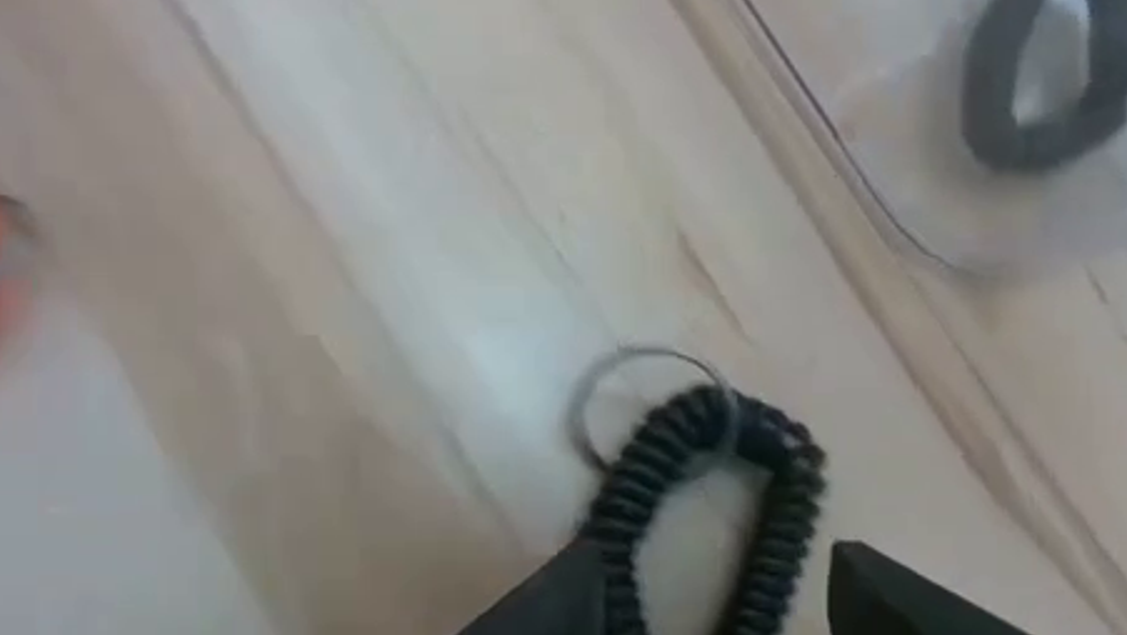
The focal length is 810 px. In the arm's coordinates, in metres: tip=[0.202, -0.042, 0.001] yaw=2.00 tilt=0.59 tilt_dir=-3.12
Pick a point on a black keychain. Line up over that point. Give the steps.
Black keychain: at (708, 568)
Spot straight below the gripper: (678, 569)
Offset right in the picture ≈ 0.004 m
Offset up in the picture ≈ 0.000 m
Picture right, in the arm's axes = (cos(yaw), sin(yaw)) = (cos(2.00), sin(2.00)) = (-0.416, 0.909)
Picture up, in the arm's axes = (-sin(yaw), cos(yaw)) = (-0.909, -0.416)
Move = offset right × picture right + offset up × picture up = 0.004 × (-0.416, 0.909) + 0.000 × (-0.909, -0.416) = (-0.002, 0.004) m
Target = tip + move = (0.202, -0.042) + (-0.002, 0.004) = (0.200, -0.038) m
Length of the move = √((-0.002)² + 0.004²) = 0.004 m
Lined up before the move (within 0.02 m)? 0.004 < 0.02, so yes
